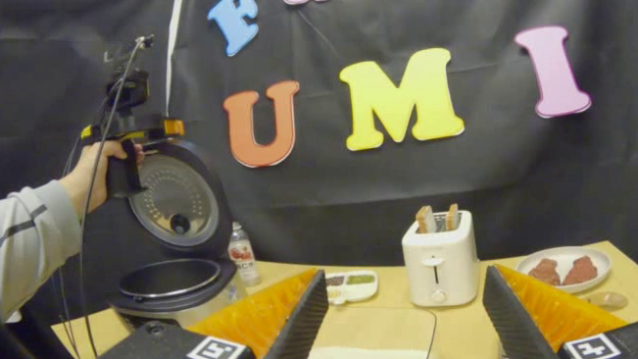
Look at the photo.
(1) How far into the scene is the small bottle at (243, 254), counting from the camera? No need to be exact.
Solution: 794 mm
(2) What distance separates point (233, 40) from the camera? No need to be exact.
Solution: 1083 mm
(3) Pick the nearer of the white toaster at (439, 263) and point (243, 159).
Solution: The white toaster at (439, 263)
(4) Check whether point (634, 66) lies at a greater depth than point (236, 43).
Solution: No
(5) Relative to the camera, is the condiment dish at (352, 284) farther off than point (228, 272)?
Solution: Yes
